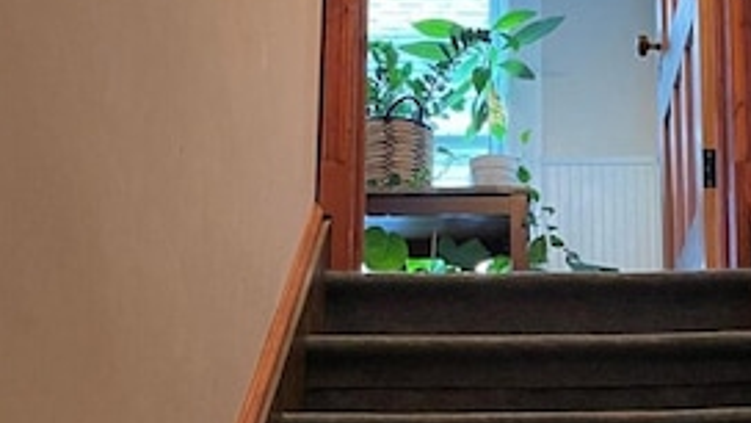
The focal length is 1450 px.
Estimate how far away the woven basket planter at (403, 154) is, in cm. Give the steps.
Endpoints: (398, 116), (398, 191)
Real size ≈ 21.4 cm
Size in pixels = 191 - 116 = 75 px
Depth = focal length × real size / size in pixels = 1450 × 21.4 / 75 = 413.7 cm
